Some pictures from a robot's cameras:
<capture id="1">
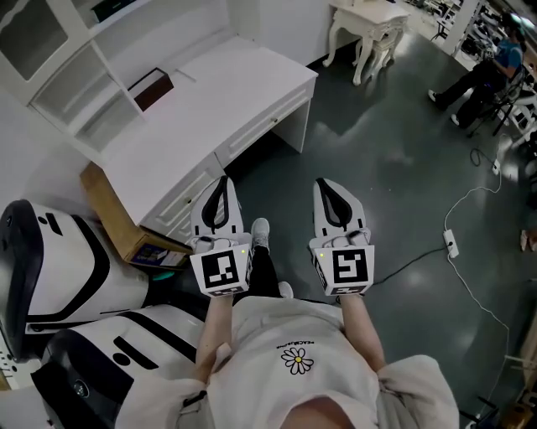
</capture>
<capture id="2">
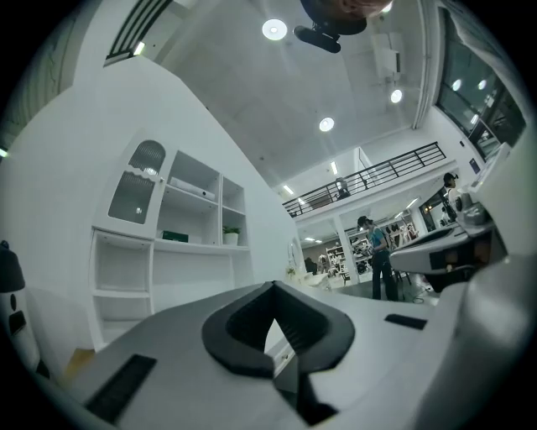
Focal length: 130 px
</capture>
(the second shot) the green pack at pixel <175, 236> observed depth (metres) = 0.64
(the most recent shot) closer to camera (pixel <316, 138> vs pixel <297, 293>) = pixel <297, 293>
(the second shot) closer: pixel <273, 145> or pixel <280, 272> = pixel <280, 272>
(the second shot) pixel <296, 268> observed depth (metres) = 1.90
